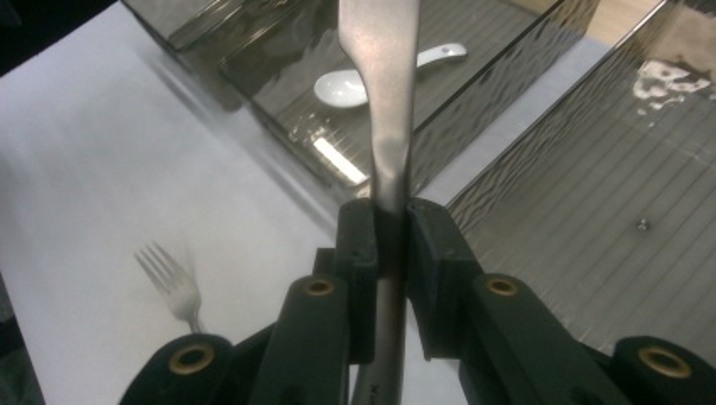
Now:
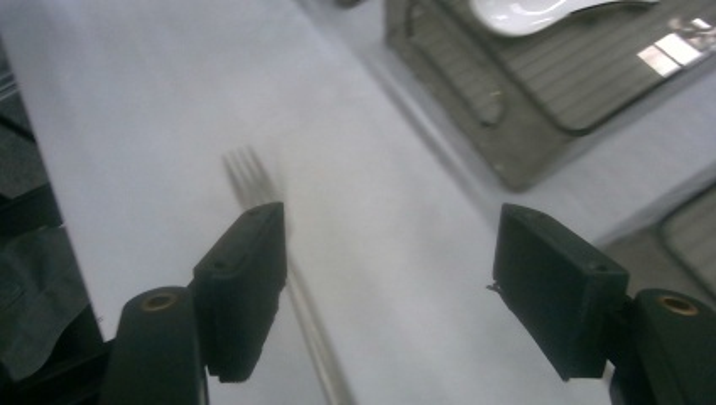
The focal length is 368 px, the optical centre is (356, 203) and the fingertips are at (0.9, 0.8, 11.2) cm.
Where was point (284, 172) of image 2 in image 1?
[192, 256]
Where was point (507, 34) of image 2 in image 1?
[345, 107]
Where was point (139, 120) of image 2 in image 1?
[79, 235]
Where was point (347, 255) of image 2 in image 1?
[245, 314]
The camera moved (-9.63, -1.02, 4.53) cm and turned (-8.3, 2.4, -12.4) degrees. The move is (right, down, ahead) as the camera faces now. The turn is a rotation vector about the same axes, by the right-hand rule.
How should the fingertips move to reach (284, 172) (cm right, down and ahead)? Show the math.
Same point in image 1: (192, 256)
Lens distortion: small
Corrected for the turn = (192, 256) rotated by (8.3, -2.4, 12.4) degrees = (172, 165)
Disparity in x = 172 - 284 = -112 px
Pixels from centre = 172 - 356 = -184 px
Depth = (focal length * move right - pixels from centre * move ahead) / disparity = (368 * (-9.63) - (-184) * 4.53) / (-112) = (-3543.84 - (-833.52)) / (-112) = -2710.32 / (-112) = 24.2 cm
Right of the camera = (x - centre x) * depth / focal length = (284 - 356) * 24.2 / 368 = -4.7 cm
Down from the camera = (y - centre y) * depth / focal length = (172 - 203) * 24.2 / 368 = -2.0 cm
From the fingertips = (right, down, depth) - fingertips = (-4.7, -2.0, 24.2) - (0.9, 0.8, 11.2) = (-5.6, -2.8, 13.0) cm
Between the fingers? no
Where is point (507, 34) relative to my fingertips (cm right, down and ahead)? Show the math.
Same point in image 1: (345, 107)
Lens distortion: small
Corrected for the turn = (345, 107) rotated by (8.3, -2.4, 12.4) degrees = (357, 46)
Disparity in x = 357 - 507 = -150 px
Pixels from centre = 357 - 356 = 1 px
Depth = (focal length * move right - pixels from centre * move ahead) / disparity = (368 * (-9.63) - 1 * 4.53) / (-150) = (-3543.84 - 4.53) / (-150) = -3548.37 / (-150) = 23.7 cm
Right of the camera ~ 9.8 cm
Down from the camera ~ -11.0 cm
From the fingertips = (right, down, depth) - fingertips = (9.8, -11.0, 23.7) - (0.9, 0.8, 11.2) = (8.9, -11.8, 12.5) cm
Between the fingers? no
